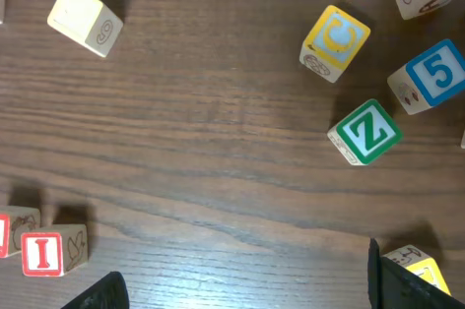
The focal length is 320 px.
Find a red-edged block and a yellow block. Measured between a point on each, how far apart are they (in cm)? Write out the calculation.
Red-edged block: pixel (55, 245), depth ≈ 21.3 cm
Yellow block: pixel (337, 37), depth ≈ 18.8 cm
Gap across the image ≈ 22.2 cm
Depth gap = 21.3 - 18.8 = 2.5 cm
Total distance = √(gap across the image² + depth gap²) = √(22.2² + 2.5²) = 22.3 cm
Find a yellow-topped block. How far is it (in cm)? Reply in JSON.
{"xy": [407, 256], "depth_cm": 20.2}
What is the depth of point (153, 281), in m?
0.238
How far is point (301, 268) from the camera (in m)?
0.226
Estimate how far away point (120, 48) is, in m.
0.234
